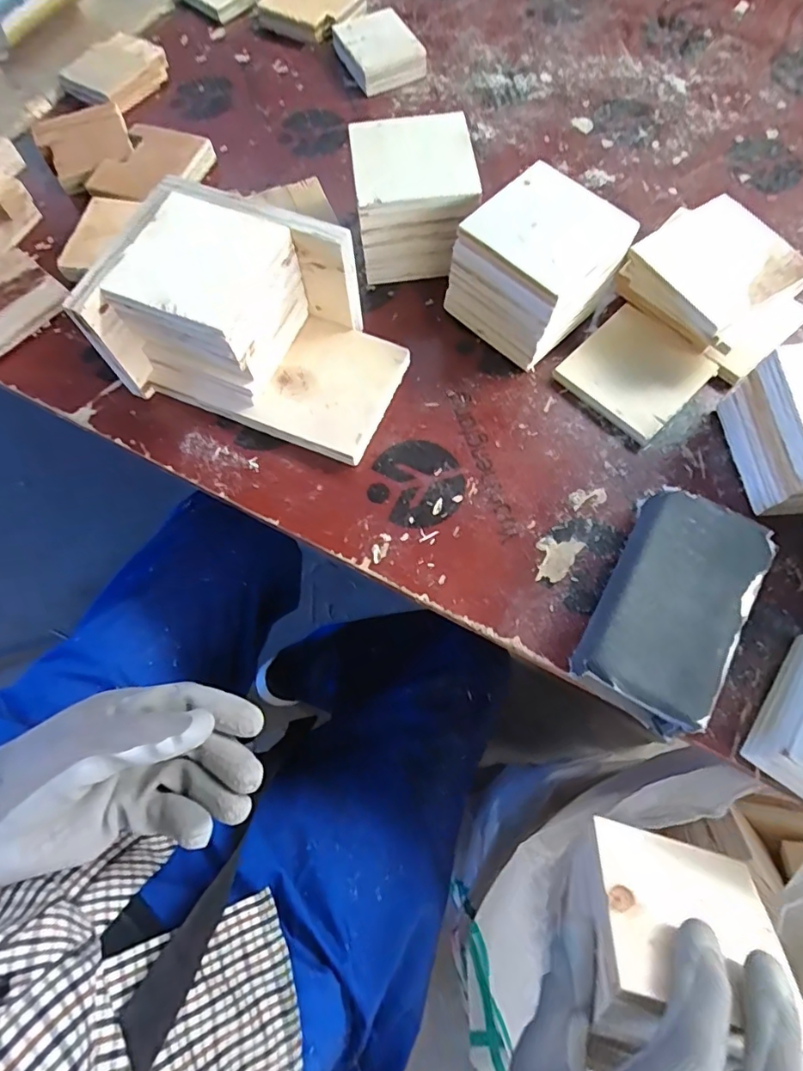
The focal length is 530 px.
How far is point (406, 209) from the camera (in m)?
0.39
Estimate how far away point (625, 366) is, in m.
0.41
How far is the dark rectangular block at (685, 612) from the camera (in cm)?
33.7
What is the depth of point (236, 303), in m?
0.33
